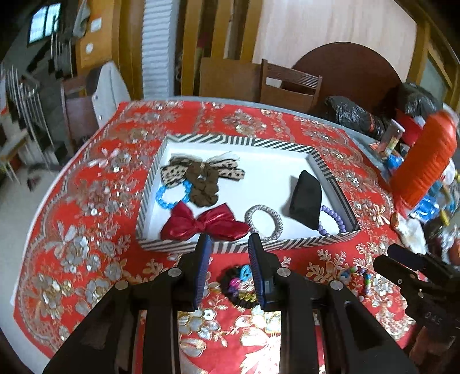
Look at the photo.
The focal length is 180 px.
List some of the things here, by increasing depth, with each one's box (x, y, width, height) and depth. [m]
black beaded hair tie: [220, 265, 38, 44]; 0.179 m
colorful beaded bracelet: [338, 266, 34, 36]; 0.203 m
red satin bow: [160, 201, 90, 40]; 0.221 m
black pouch: [289, 170, 33, 60]; 0.258 m
silver bracelet: [245, 205, 38, 36]; 0.260 m
purple beaded bracelet: [318, 205, 28, 31]; 0.273 m
blue beaded bracelet: [156, 180, 36, 30]; 0.276 m
brown scrunchie: [185, 162, 34, 45]; 0.276 m
leopard print bow: [160, 156, 85, 32]; 0.279 m
white striped tray: [136, 134, 224, 119]; 0.315 m
wooden chair: [260, 60, 62, 53]; 0.872 m
wooden chair: [199, 58, 61, 44]; 0.881 m

